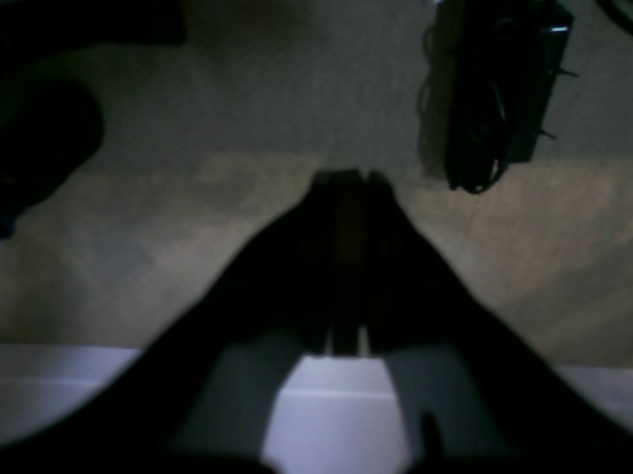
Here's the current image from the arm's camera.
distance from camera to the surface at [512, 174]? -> 0.727 metres
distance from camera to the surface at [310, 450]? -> 1.035 metres
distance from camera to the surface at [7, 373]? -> 1.145 metres
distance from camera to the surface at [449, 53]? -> 0.589 metres
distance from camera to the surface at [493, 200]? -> 0.768 metres
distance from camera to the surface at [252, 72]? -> 0.633 metres
